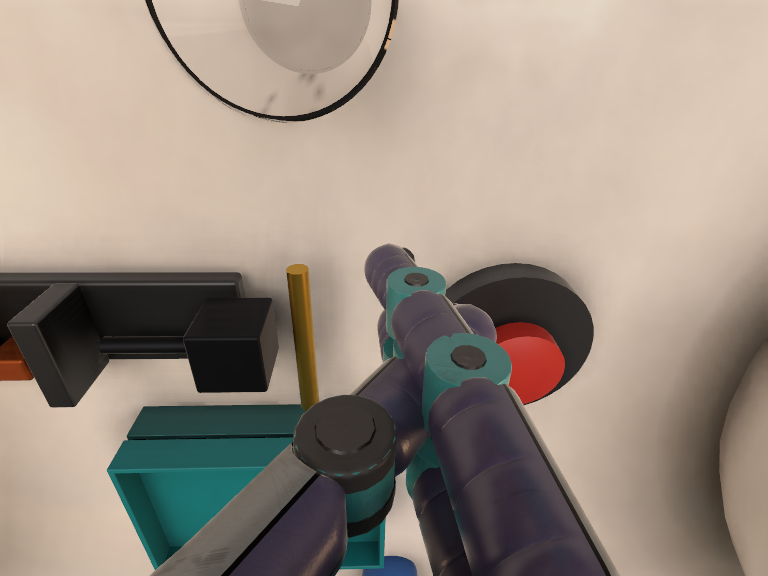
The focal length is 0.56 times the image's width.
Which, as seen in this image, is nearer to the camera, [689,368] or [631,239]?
[631,239]

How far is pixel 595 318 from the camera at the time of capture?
0.982 feet

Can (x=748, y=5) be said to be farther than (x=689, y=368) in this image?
No

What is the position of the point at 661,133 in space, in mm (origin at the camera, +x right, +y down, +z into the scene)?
(150, -83, 236)

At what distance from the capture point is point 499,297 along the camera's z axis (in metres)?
0.266

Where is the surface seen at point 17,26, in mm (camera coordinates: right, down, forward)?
(-168, -120, 201)

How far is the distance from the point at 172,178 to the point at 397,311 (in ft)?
0.651

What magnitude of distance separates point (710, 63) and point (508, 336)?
0.564ft

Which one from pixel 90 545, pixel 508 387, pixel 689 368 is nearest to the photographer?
pixel 508 387

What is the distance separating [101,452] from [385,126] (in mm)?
337

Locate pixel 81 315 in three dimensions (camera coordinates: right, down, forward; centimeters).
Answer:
(-17.7, 1.6, 25.6)

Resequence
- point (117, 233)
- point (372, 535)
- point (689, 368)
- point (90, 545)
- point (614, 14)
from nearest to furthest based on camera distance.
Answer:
point (614, 14) < point (117, 233) < point (689, 368) < point (372, 535) < point (90, 545)

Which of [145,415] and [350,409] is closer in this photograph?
[350,409]

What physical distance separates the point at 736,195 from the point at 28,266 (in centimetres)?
42.3

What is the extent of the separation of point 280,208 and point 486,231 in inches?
4.80

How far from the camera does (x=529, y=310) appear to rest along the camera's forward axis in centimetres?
27.2

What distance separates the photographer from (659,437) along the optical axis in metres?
0.366

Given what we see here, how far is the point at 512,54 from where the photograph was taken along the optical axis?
0.214m

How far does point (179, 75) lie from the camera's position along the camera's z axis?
213 millimetres

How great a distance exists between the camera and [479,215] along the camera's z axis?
257 millimetres

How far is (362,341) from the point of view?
0.302m

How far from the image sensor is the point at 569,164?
0.243 metres

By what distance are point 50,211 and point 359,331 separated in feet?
0.633
